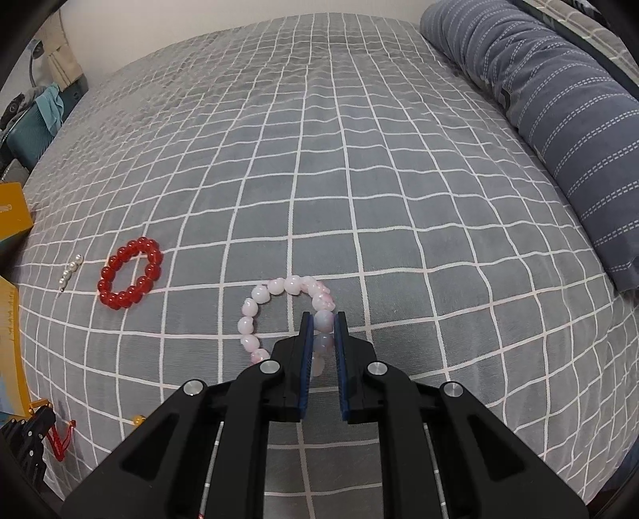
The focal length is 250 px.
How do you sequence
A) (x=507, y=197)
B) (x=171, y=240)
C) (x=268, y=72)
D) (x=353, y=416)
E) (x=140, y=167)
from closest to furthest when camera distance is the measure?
(x=353, y=416)
(x=171, y=240)
(x=507, y=197)
(x=140, y=167)
(x=268, y=72)

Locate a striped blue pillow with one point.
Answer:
[559,107]

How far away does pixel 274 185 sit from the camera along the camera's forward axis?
0.217 meters

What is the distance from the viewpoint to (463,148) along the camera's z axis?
0.255 metres

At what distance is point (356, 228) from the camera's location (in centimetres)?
19.0

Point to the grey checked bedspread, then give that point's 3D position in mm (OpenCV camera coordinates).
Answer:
(359, 179), at (31, -74, 218)

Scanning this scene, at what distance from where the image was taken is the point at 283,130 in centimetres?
26.9

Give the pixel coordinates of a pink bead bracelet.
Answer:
[276, 303]

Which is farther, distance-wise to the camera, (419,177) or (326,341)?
(419,177)

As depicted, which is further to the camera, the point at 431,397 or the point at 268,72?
the point at 268,72

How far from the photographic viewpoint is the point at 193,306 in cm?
15.9

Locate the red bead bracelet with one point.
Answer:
(130, 274)

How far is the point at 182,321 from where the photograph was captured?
0.153m

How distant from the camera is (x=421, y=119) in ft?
0.941

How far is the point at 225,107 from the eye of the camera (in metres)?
0.317

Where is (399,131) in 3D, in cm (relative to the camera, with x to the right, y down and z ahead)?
(9.1, -16.0, 26.7)

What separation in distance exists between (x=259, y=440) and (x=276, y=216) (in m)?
0.173

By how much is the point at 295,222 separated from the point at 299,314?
7.5cm

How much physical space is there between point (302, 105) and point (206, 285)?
28.3 centimetres

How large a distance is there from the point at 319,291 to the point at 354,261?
0.035 m

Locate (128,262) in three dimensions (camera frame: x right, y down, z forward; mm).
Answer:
(-188, 2, 180)
